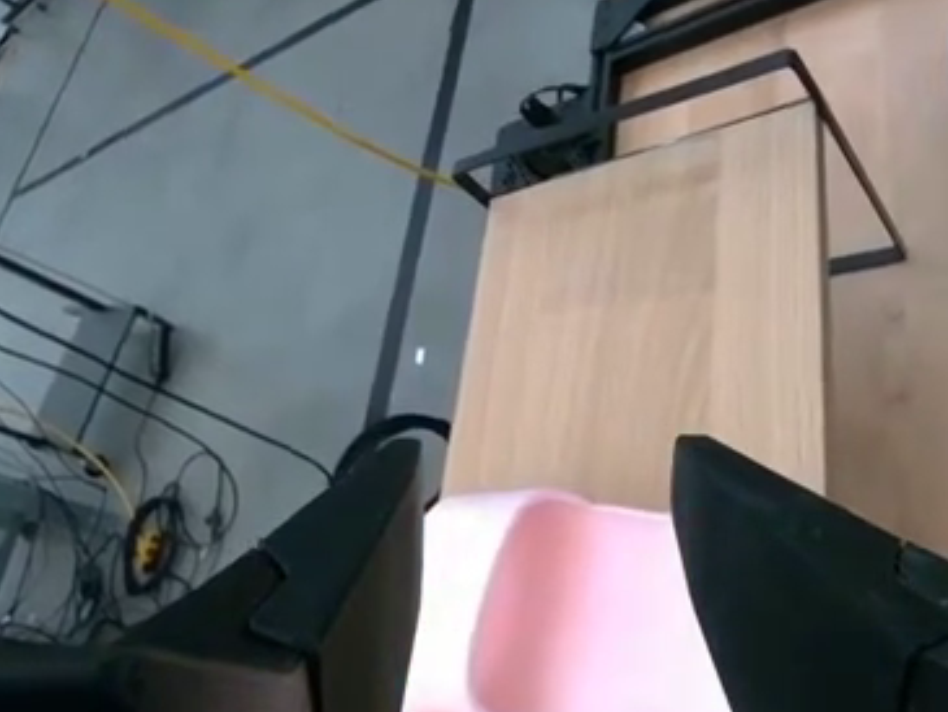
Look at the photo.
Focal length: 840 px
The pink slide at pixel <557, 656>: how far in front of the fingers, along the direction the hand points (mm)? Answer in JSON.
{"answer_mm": 159}
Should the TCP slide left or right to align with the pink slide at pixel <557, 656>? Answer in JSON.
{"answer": "right"}
